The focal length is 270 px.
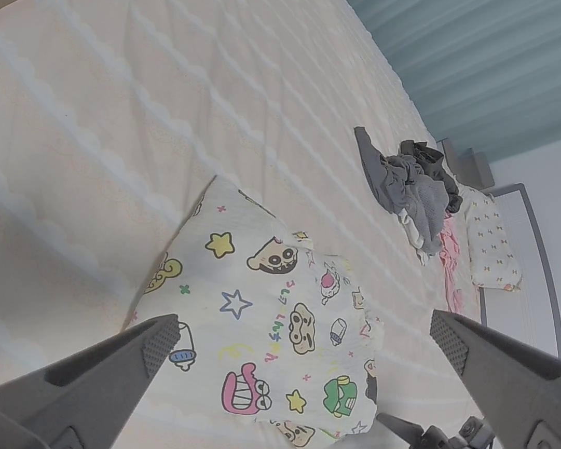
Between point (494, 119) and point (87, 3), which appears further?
point (494, 119)

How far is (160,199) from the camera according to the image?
0.234 metres

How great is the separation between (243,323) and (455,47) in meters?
1.702

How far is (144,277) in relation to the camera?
209 millimetres

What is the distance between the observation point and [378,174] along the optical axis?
54.4 cm

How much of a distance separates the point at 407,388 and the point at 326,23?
0.931 m

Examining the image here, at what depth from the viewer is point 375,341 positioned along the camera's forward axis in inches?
13.90

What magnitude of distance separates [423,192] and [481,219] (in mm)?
1135

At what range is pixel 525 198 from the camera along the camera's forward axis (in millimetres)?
1395

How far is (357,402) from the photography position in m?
0.267

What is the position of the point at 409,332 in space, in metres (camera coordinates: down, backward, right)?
(0.247, -0.545, 0.279)

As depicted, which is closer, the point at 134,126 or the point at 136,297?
the point at 136,297

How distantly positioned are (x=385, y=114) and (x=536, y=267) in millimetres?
1393

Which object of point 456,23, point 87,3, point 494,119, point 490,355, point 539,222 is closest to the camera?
point 490,355

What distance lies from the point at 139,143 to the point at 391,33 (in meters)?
1.509

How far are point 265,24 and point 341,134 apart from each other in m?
0.260

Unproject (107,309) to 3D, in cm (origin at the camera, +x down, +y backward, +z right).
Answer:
(6.6, -18.2, -12.9)

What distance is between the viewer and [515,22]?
0.848 meters

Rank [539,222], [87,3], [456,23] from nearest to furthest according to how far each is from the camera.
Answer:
[87,3] → [456,23] → [539,222]

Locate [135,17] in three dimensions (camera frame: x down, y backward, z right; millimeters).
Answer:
(-228, -232, -172)

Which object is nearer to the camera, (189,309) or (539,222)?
(189,309)

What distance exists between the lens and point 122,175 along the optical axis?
0.211 metres

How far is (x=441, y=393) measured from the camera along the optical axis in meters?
0.631
